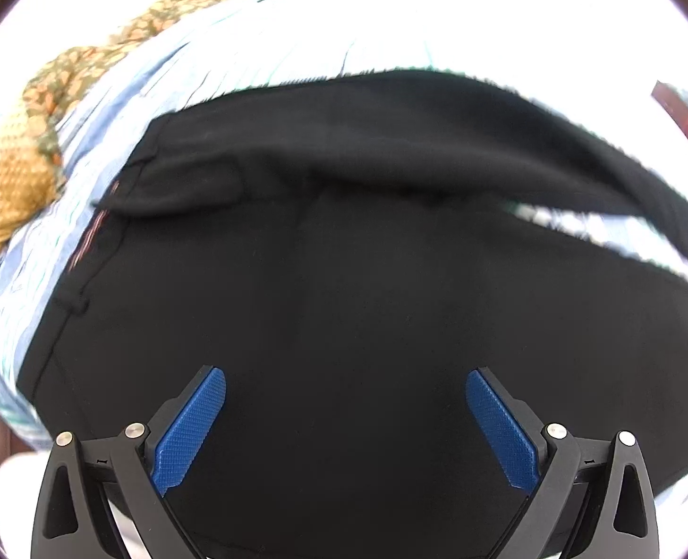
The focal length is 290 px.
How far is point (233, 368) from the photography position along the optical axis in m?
0.139

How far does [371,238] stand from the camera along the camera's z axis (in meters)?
0.172

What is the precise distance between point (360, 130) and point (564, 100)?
391mm

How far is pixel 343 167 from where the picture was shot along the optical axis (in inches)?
6.96

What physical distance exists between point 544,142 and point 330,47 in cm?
38.9

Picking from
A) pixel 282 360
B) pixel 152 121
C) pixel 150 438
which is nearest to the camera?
pixel 150 438

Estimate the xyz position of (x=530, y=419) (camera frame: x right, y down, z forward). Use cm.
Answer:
(5.9, 4.4, 7.0)

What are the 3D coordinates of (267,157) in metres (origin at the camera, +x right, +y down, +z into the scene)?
(-0.051, -0.081, 0.178)

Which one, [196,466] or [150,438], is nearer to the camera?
[150,438]

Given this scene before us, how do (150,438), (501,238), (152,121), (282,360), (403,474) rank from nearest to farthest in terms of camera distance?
(150,438), (403,474), (282,360), (501,238), (152,121)

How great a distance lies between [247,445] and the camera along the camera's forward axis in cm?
11.9

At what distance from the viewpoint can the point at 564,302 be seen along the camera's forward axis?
0.145 m

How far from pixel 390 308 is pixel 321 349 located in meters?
0.042

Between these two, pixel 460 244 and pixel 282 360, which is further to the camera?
pixel 460 244

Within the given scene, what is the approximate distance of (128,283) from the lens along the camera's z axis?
0.529 feet

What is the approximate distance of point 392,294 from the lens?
0.512ft

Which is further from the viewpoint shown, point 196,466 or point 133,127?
point 133,127

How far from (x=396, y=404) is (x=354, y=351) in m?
0.034

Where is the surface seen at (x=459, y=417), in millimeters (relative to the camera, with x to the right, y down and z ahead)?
(56, 67, 123)

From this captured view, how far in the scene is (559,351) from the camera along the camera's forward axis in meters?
0.131

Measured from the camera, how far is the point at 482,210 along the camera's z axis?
176 millimetres

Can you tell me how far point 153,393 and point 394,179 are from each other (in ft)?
0.644

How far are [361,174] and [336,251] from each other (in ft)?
0.177
